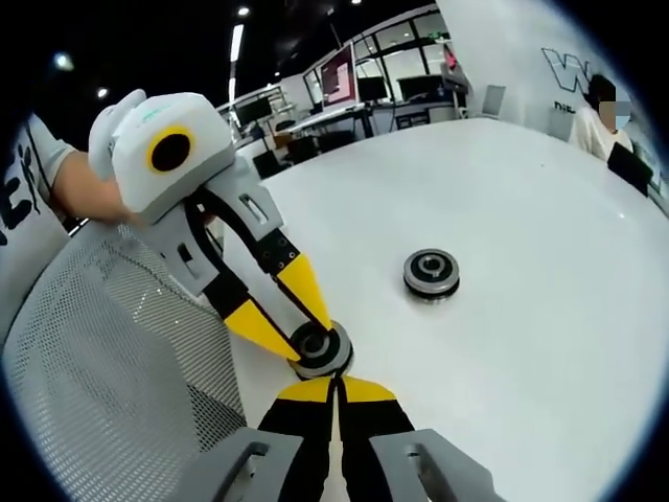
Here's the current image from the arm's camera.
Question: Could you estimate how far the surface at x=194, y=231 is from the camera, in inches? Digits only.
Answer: 4.4

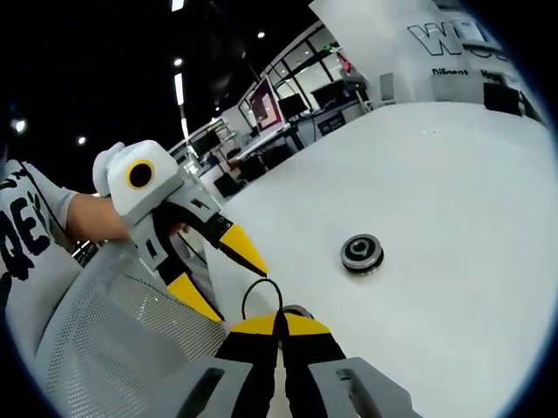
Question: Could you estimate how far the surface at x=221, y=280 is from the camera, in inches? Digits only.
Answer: 10.7

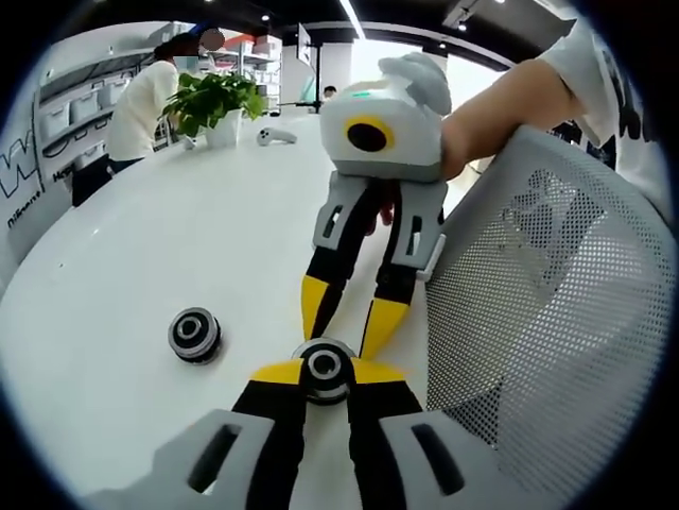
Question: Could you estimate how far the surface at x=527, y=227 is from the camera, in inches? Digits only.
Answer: 5.4

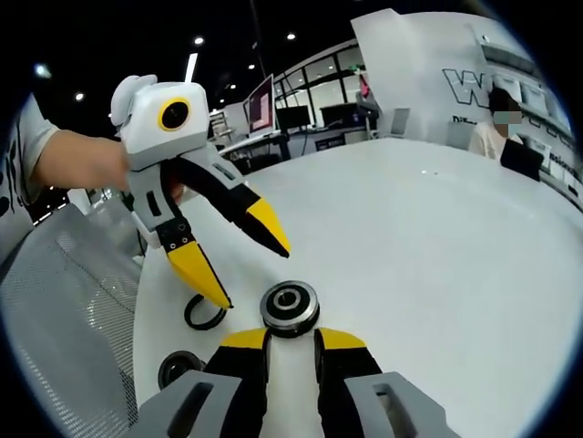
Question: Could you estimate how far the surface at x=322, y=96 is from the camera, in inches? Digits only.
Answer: 126.3

